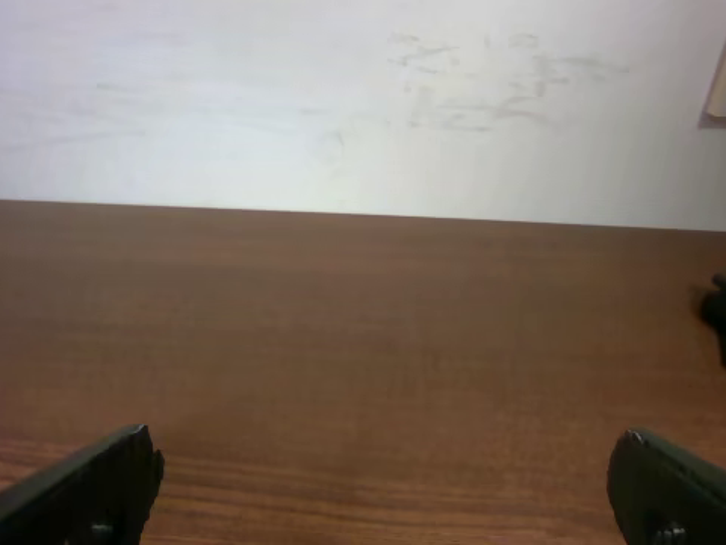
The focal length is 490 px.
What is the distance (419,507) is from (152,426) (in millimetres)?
179

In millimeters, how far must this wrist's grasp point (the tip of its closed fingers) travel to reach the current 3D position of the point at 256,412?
256

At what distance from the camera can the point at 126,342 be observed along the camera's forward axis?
397 millimetres

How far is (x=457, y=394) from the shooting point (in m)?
0.347

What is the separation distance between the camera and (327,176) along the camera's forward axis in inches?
23.99

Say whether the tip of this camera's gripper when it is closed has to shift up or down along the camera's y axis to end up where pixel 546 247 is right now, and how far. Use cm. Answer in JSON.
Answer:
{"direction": "up", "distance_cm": 6.3}

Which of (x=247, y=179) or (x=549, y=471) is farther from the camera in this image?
(x=247, y=179)

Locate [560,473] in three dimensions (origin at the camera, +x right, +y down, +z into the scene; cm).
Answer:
(11.9, 12.0, 28.9)

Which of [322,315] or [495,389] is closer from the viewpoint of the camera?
[495,389]

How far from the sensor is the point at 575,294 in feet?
1.522

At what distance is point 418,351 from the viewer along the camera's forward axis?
38.7 centimetres

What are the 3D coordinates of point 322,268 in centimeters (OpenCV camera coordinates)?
(-4.0, -0.4, 50.5)

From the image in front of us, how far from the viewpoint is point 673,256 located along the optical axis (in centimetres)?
53.5

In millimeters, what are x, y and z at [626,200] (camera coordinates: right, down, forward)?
(325, -88, 587)

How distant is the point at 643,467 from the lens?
3.23 inches

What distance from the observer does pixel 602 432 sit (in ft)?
1.035

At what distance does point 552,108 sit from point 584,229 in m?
0.153

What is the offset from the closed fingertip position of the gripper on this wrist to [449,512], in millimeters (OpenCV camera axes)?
(44, 97, 172)

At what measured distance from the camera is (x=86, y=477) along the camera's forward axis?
0.075 meters

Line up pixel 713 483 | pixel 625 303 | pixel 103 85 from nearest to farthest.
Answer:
1. pixel 713 483
2. pixel 625 303
3. pixel 103 85

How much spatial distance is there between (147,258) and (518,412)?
1.305ft

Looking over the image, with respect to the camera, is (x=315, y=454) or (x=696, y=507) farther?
(x=315, y=454)

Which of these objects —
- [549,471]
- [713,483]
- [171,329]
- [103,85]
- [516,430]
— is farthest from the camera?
[103,85]

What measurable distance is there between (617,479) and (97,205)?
687 millimetres

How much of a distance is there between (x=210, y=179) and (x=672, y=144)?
55.5cm

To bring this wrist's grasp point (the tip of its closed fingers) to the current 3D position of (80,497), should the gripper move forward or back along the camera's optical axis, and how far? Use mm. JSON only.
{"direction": "back", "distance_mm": 21}

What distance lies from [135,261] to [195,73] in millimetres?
223
